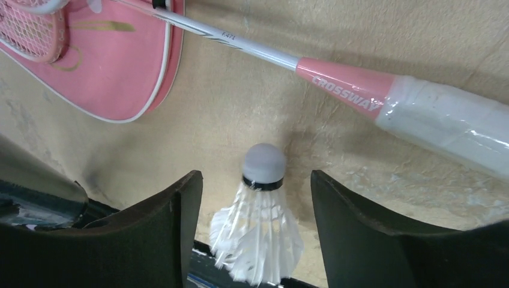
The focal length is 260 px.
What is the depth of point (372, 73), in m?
0.112
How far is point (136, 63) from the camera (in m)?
0.196
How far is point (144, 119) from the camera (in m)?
0.254
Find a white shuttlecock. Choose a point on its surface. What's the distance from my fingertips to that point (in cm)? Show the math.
Where the fingertips would meet: at (256, 175), depth ≈ 15.0 cm
White shuttlecock: at (262, 230), depth ≈ 16.1 cm
Forward = object depth - fingertip depth = 16.1 - 15.0 = 1.1 cm
Right of the fingertips ≈ 0.4 cm
Down from the fingertips ≈ 3.6 cm
Distance = sqrt(forward^2 + right^2 + down^2) = sqrt(1.1^2 + 0.4^2 + 3.6^2) = 3.8 cm
